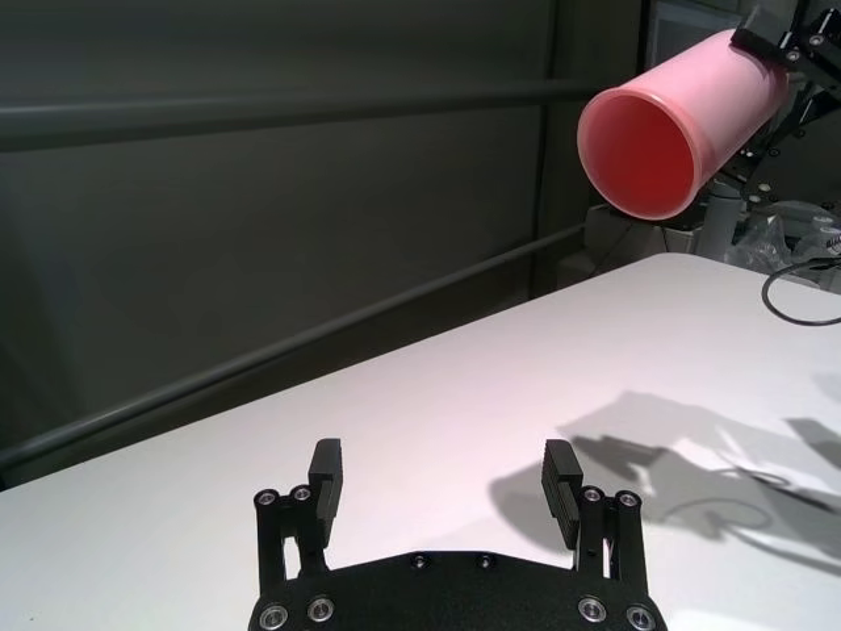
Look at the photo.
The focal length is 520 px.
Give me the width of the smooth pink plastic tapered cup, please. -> The estimated width of the smooth pink plastic tapered cup is 5.6 cm.
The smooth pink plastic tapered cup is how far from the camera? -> The smooth pink plastic tapered cup is at a depth of 27.0 cm.
